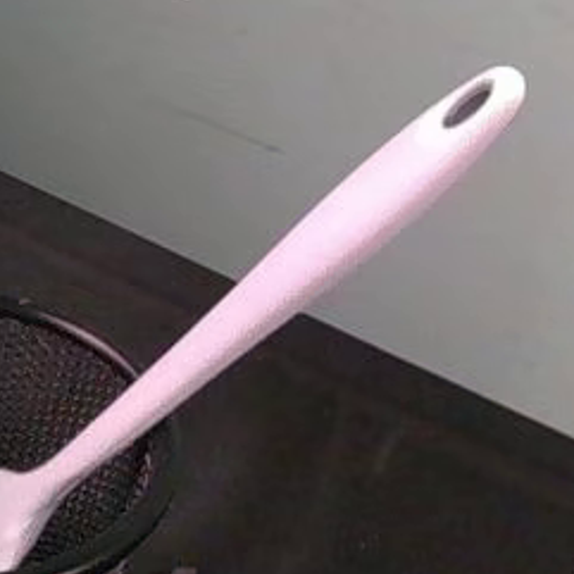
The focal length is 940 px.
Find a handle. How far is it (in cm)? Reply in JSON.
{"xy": [437, 146], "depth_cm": 16.4}
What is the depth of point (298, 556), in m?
0.321
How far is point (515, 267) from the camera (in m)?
0.733
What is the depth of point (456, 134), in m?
0.163
